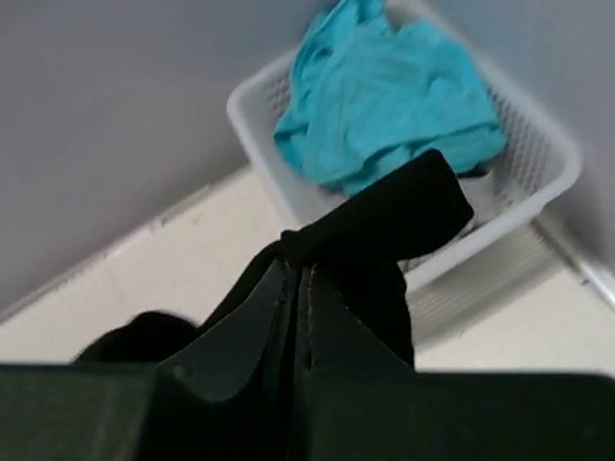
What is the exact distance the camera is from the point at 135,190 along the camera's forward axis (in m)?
0.748

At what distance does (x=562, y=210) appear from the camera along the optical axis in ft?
1.955

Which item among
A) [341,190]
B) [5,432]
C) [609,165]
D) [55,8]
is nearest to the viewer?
[5,432]

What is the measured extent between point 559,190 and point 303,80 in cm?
32.0

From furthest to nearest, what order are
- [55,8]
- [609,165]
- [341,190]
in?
[341,190] → [55,8] → [609,165]

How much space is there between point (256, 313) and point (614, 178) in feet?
1.537

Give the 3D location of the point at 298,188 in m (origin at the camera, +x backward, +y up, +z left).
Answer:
(-0.648, 0.047, 0.009)

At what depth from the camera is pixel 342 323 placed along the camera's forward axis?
9.8 centimetres

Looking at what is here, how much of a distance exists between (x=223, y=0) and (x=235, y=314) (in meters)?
0.573

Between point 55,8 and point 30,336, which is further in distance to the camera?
point 30,336

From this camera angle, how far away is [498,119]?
57.7 centimetres

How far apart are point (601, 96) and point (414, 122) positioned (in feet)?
0.614

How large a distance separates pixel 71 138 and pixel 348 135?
0.316 m

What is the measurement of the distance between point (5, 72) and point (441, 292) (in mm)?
492

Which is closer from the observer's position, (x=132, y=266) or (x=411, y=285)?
(x=411, y=285)

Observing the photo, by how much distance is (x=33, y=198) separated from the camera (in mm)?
695

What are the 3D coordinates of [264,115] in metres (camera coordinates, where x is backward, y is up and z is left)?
(-0.696, 0.140, 0.051)

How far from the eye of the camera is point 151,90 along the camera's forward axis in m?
0.652

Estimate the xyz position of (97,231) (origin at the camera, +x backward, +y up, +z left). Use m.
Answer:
(-0.774, 0.000, 0.279)

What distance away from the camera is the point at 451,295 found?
58.7 centimetres

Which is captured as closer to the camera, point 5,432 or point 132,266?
point 5,432

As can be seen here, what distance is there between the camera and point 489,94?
1.914ft

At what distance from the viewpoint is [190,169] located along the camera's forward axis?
0.761 m
